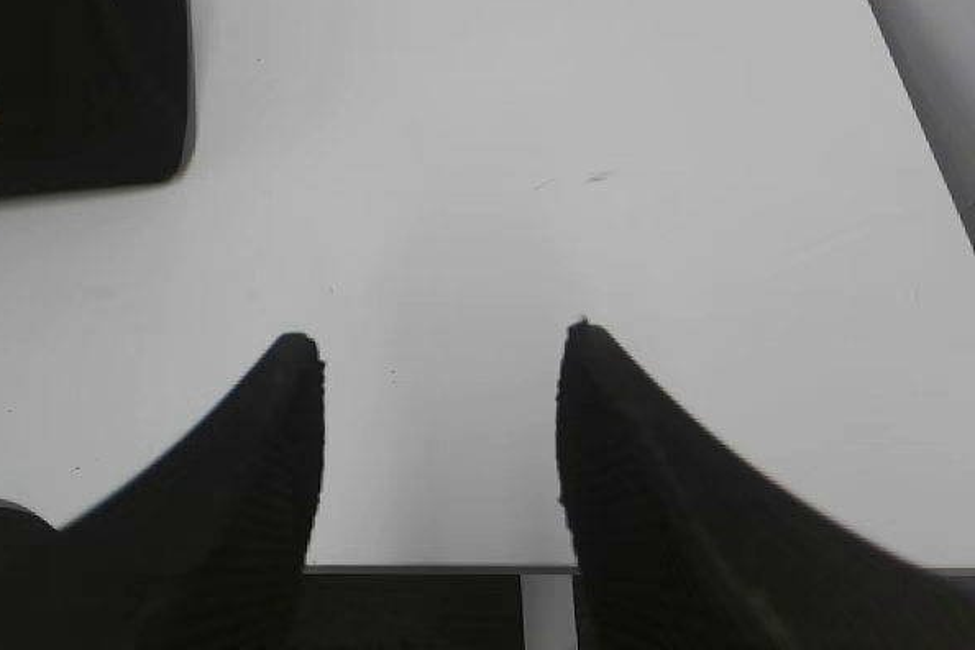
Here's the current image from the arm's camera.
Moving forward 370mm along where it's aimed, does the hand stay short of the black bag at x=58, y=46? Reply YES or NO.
NO
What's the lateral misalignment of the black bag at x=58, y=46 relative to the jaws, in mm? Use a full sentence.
I need to move sideways to line up with the black bag at x=58, y=46, and the move is 149mm left.
